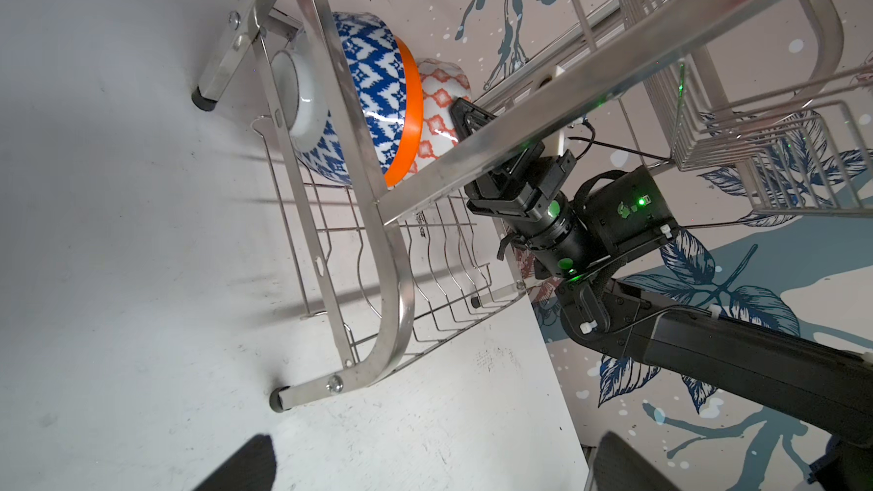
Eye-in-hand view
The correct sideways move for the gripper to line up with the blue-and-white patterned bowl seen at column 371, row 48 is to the left.
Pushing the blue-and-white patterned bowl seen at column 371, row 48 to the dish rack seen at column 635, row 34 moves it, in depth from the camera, closer
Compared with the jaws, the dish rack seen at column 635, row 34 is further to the right in the image.
